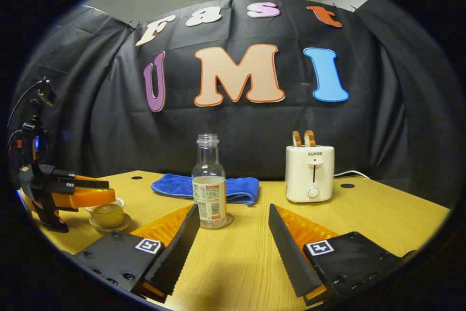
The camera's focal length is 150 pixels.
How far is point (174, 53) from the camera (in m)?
0.679
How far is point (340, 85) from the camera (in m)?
0.509
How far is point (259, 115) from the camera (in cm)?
60.0
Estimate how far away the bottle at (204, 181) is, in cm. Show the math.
Actual size ≈ 5.7 cm
Opposite edges: (192, 183), (225, 178)
Apparent size = √((225 - 192)² + (183 - 178)²) = 33 px
Distance from the camera = focal length · actual size / apparent size = 150 · 5.7 / 33 = 25.9 cm
